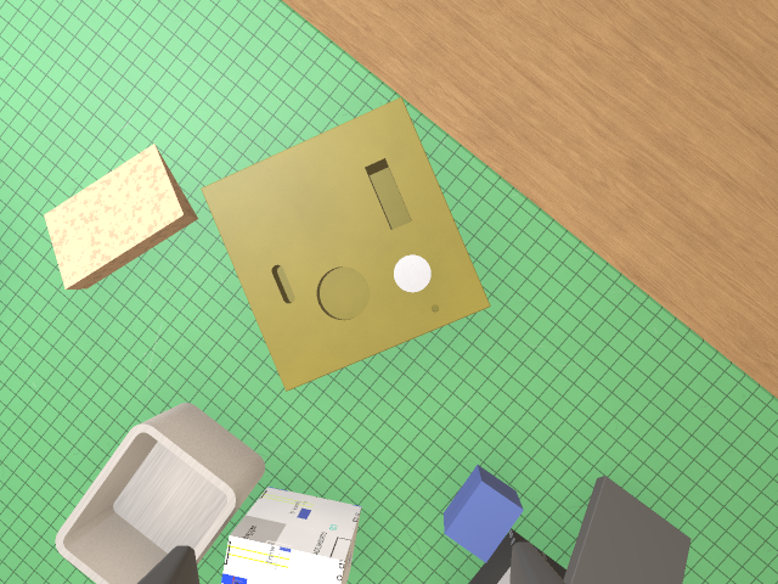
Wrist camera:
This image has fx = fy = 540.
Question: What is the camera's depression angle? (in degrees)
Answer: 85

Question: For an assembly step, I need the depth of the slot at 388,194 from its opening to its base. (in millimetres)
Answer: 24

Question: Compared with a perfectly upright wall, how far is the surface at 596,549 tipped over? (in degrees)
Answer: 51

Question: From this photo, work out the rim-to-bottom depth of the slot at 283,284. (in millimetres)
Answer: 11

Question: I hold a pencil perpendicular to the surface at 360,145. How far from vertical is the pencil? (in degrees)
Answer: 0

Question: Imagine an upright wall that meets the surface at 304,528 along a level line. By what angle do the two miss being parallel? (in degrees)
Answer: 0

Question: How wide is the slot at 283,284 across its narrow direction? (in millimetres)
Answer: 7

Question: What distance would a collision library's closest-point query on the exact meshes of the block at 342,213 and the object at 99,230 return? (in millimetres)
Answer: 19

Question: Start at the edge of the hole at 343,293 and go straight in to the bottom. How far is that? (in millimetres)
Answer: 8

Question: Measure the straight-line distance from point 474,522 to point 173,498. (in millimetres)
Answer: 191

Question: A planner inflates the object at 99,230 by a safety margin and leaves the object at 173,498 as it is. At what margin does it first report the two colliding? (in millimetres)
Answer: 96

